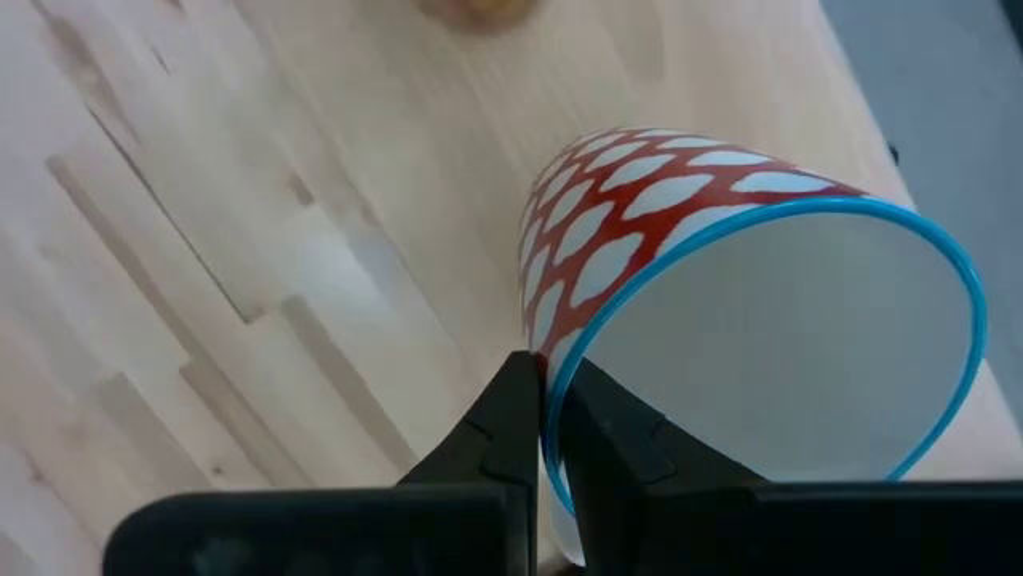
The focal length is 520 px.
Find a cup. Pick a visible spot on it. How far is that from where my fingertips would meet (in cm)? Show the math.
Where the fingertips would meet: at (559, 376), depth ~ 10.9 cm
Cup: at (761, 295), depth ~ 13.0 cm
Ahead = object depth - fingertip depth = 13.0 - 10.9 = 2.1 cm
Right of the fingertips ~ 5.3 cm
Down from the fingertips ~ -1.7 cm
Total distance = sqrt(ahead**2 + right**2 + down**2) = sqrt(2.1**2 + 5.3**2 + (-1.7)**2) = 5.9 cm
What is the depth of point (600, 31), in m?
0.205
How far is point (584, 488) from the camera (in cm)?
8.4
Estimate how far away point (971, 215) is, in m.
1.303
